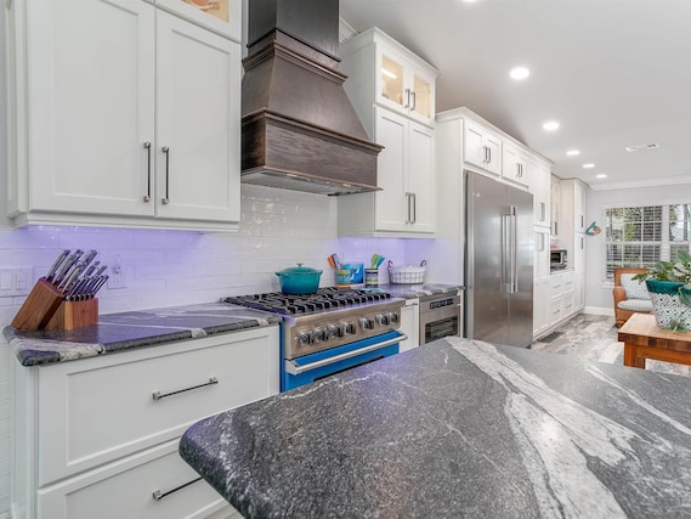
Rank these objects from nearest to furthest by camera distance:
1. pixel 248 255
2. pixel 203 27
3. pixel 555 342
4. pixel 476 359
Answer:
pixel 476 359, pixel 203 27, pixel 248 255, pixel 555 342

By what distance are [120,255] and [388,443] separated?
5.59 ft

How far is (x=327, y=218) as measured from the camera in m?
2.83

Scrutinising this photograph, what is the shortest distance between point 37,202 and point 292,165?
109cm

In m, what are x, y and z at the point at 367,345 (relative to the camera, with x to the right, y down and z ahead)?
(0.12, 0.48, 2.13)

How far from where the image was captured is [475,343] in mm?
1198

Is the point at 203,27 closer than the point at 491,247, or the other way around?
the point at 203,27

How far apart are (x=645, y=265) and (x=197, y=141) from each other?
8.28 m

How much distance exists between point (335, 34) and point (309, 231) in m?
1.28

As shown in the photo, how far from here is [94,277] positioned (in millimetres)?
1553

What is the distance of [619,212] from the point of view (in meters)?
7.40

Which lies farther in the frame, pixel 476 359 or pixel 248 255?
pixel 248 255

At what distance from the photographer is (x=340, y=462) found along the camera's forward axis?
535 mm

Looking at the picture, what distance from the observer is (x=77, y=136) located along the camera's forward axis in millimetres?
1419

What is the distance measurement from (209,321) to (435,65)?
2733 mm

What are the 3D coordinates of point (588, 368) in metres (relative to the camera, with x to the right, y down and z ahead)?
(0.62, 0.28, 0.96)

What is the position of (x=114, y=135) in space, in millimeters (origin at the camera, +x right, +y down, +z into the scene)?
(-916, -492, 1505)

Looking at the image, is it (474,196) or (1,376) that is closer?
(1,376)

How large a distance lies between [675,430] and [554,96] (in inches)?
143

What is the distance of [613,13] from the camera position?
2357 mm

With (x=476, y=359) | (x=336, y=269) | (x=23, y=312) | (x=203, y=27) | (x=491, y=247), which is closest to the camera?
(x=476, y=359)

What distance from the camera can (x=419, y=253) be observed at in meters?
3.45

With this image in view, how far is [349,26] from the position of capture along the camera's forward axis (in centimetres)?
275
